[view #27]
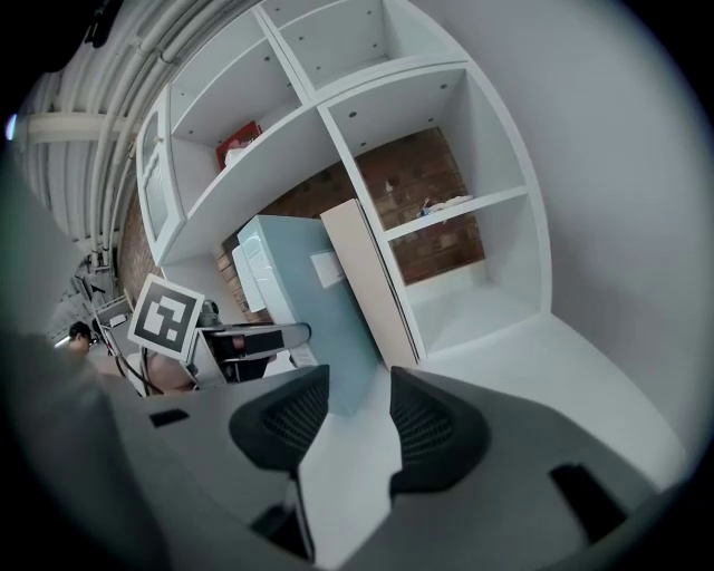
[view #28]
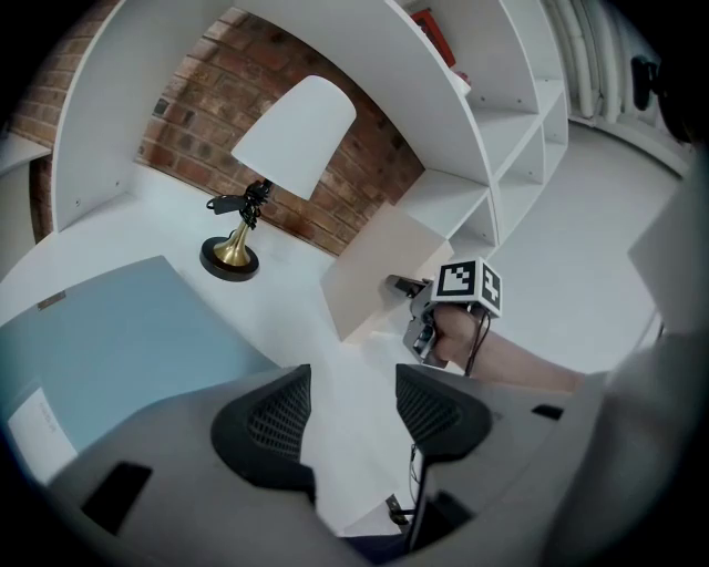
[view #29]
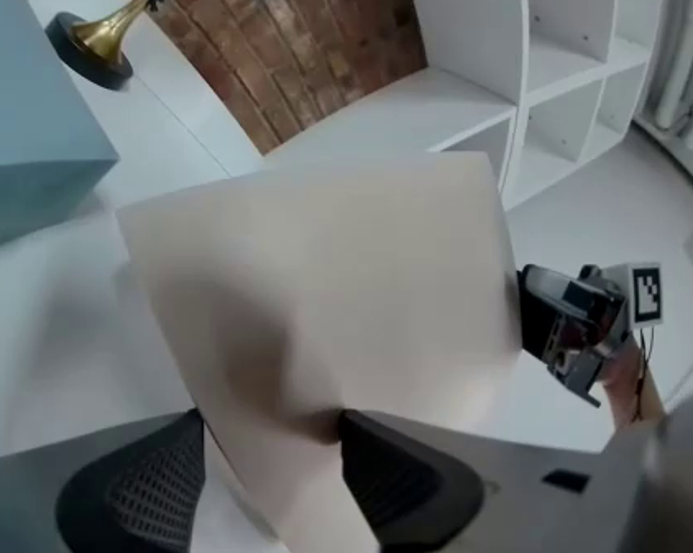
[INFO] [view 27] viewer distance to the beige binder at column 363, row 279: 0.26 meters
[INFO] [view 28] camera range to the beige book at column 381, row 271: 0.37 meters
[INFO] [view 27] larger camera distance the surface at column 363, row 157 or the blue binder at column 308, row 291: the surface at column 363, row 157
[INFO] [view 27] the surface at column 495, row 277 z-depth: 0.40 meters
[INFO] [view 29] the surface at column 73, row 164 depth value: 0.06 meters
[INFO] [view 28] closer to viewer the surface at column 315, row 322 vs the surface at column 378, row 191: the surface at column 315, row 322
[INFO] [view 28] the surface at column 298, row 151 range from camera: 0.19 meters
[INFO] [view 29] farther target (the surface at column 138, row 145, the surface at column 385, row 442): the surface at column 138, row 145
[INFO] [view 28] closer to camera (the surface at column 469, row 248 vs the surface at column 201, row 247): the surface at column 201, row 247
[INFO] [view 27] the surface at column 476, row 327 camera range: 0.31 meters
